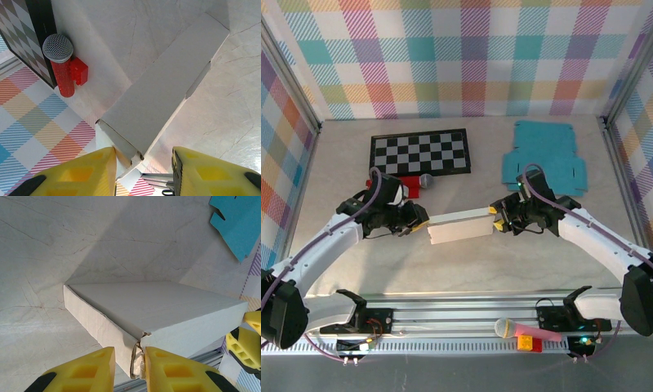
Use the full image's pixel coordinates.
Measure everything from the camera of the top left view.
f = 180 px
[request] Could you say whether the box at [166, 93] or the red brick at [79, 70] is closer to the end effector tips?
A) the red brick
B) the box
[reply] B
